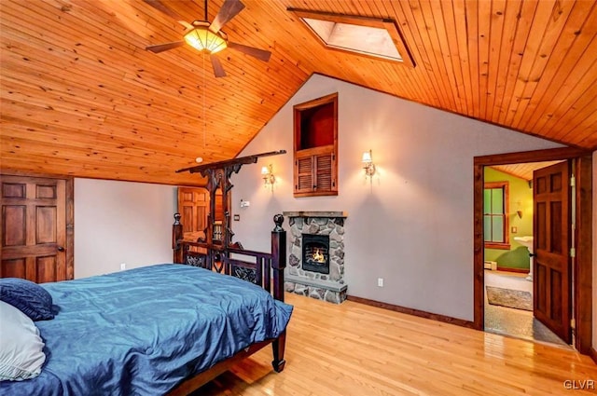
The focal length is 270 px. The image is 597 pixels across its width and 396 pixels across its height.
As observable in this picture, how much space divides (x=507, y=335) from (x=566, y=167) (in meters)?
2.01

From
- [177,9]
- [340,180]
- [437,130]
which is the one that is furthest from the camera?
[340,180]

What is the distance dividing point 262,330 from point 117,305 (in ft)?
3.56

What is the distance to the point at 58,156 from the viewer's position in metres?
3.95

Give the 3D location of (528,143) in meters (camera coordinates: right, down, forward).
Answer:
(2.61, -0.63, 3.05)

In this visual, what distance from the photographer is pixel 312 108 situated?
16.6ft

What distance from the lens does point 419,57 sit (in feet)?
7.38

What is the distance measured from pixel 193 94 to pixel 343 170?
2625mm

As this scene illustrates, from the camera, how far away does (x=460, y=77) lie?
7.66 feet

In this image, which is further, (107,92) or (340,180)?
(340,180)

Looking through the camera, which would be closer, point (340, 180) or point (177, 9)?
point (177, 9)

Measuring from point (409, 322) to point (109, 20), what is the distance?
4905 millimetres

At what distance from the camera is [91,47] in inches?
114

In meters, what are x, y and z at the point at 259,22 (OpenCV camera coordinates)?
(-0.46, -2.09, 3.21)

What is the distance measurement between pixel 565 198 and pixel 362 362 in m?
2.82

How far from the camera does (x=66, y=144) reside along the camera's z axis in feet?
12.5

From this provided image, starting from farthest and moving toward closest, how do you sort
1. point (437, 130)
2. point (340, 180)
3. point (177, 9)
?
point (340, 180) → point (437, 130) → point (177, 9)

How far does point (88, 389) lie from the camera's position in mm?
1263

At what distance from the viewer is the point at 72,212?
4.49 metres

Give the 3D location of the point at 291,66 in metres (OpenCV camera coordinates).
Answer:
(-0.11, -2.14, 4.38)

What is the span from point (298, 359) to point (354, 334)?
2.82ft

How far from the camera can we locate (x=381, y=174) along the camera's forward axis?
13.5ft

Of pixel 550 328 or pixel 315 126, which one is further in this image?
pixel 315 126
